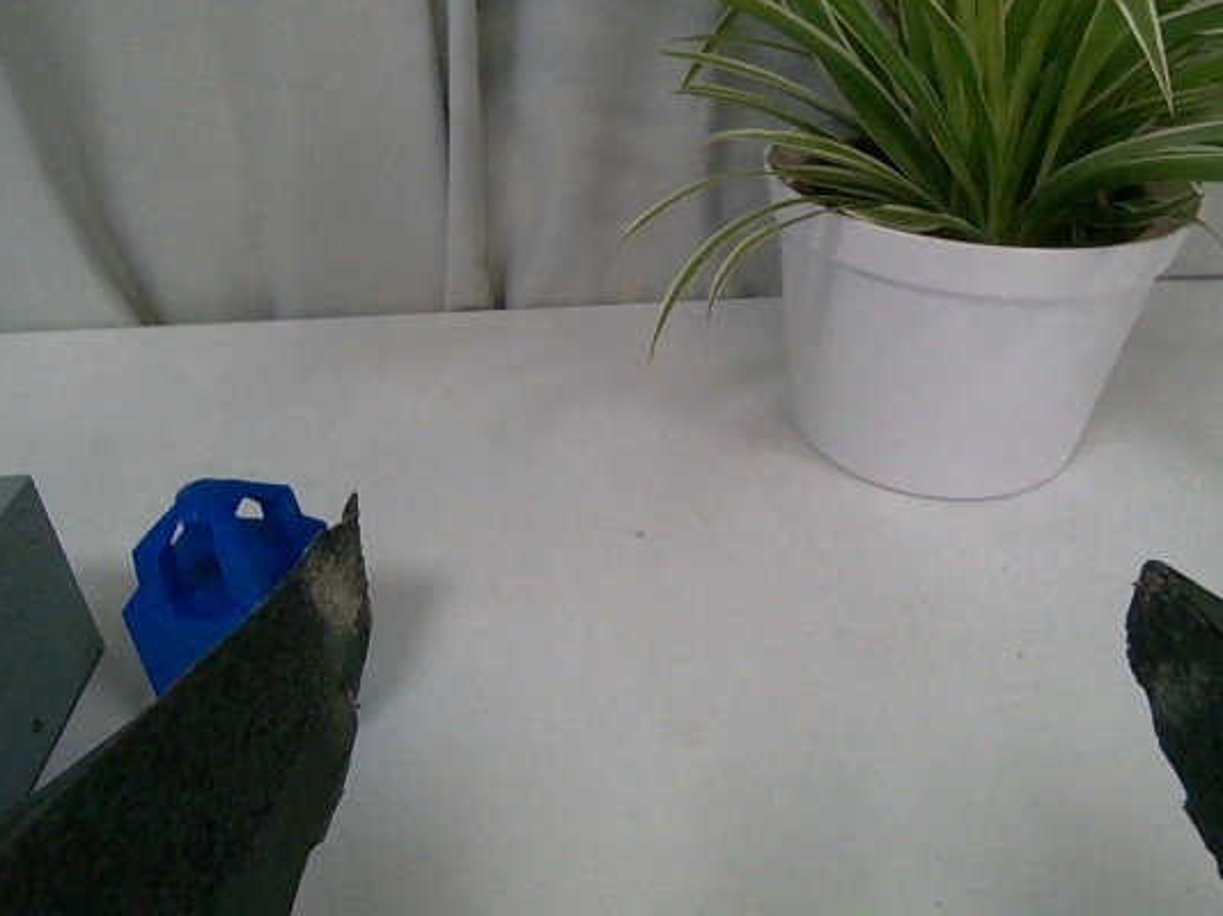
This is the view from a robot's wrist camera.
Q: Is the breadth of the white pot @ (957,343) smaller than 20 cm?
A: Yes.
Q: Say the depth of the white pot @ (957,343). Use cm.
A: 35.8
